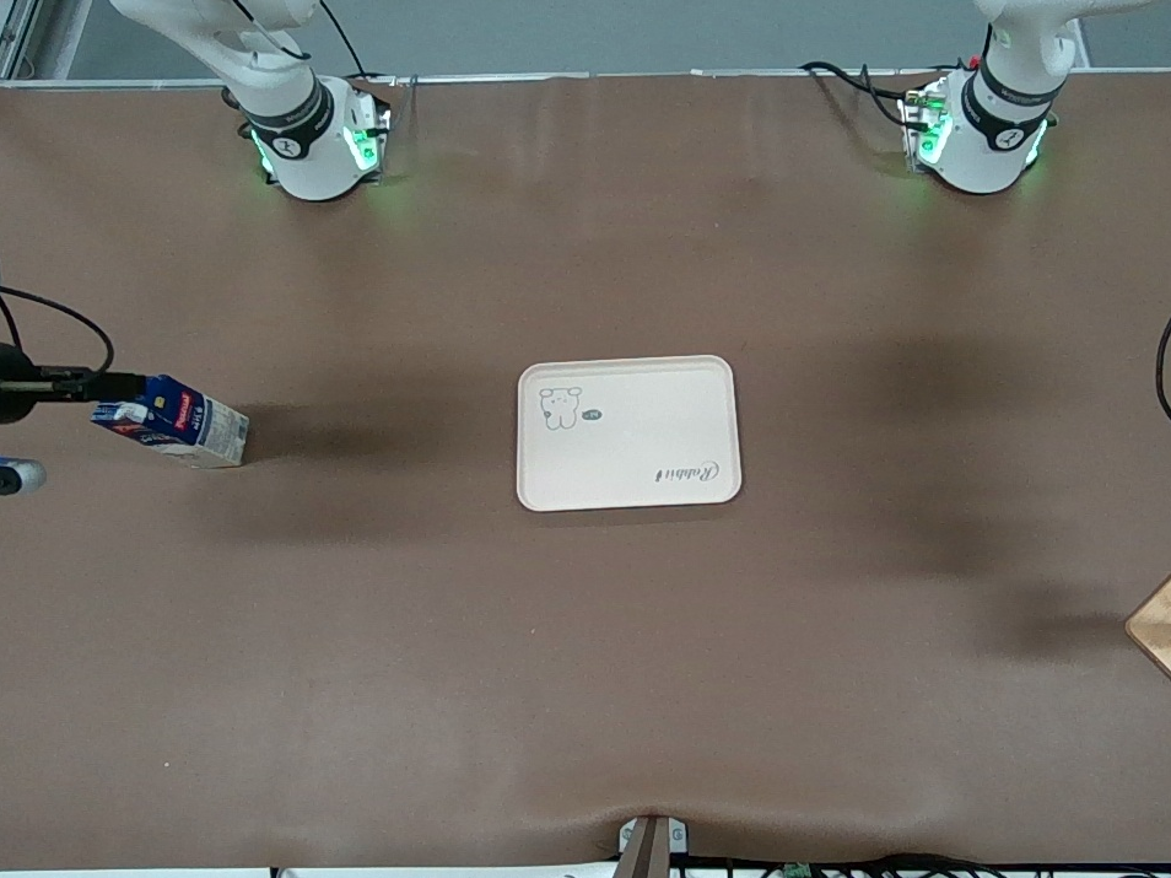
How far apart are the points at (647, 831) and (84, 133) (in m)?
1.398
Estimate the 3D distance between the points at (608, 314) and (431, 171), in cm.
39.0
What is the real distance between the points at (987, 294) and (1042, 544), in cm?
37.9
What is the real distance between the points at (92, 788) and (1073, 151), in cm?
164.8
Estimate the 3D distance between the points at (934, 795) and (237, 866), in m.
0.827
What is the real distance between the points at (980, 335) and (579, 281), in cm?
59.6
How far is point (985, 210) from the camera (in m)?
1.253
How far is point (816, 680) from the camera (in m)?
1.013
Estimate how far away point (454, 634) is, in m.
1.044
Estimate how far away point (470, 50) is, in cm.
244.6
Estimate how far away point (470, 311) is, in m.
1.214
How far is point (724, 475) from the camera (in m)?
1.107
